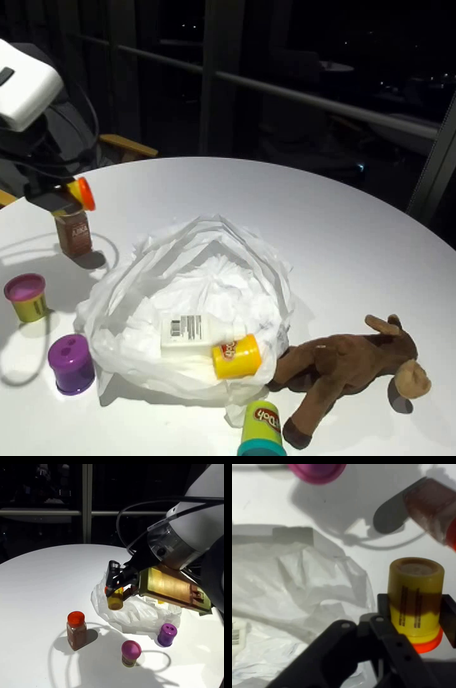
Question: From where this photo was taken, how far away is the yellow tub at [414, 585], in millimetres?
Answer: ~136 mm

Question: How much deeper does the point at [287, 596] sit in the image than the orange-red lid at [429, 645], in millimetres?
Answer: ~178 mm

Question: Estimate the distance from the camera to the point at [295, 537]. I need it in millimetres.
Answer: ~287 mm

